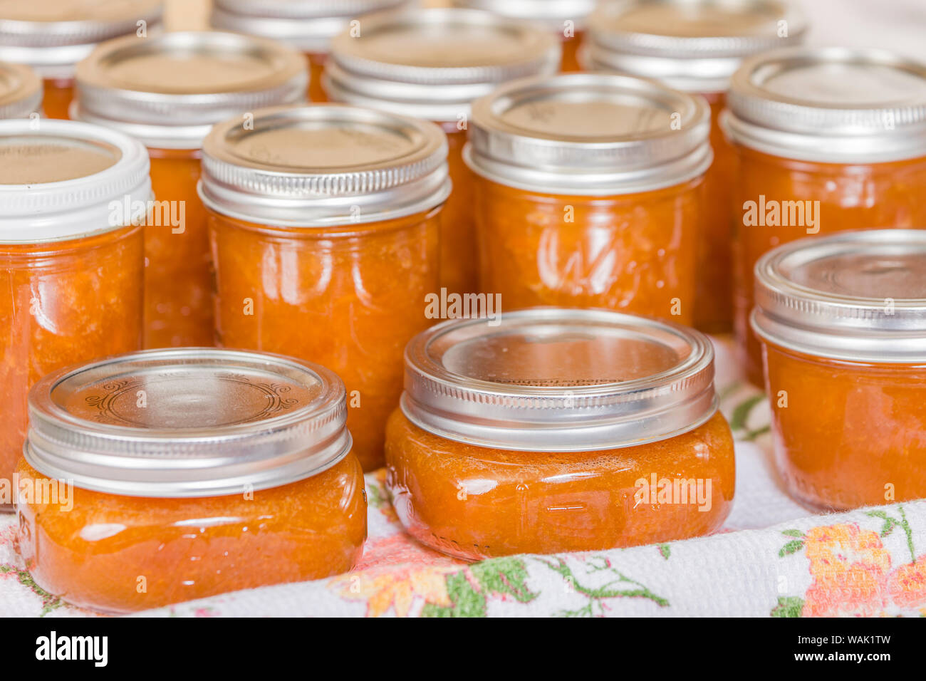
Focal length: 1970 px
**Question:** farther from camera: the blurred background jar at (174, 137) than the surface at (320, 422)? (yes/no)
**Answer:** Yes

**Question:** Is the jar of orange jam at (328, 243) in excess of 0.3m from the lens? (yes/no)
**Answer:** Yes

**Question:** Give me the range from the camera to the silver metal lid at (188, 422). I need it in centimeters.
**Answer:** 52.3cm

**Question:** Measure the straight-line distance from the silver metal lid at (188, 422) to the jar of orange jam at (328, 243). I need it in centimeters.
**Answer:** 7.9cm

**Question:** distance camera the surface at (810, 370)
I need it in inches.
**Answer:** 22.5in

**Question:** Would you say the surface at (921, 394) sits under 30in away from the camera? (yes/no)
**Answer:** Yes

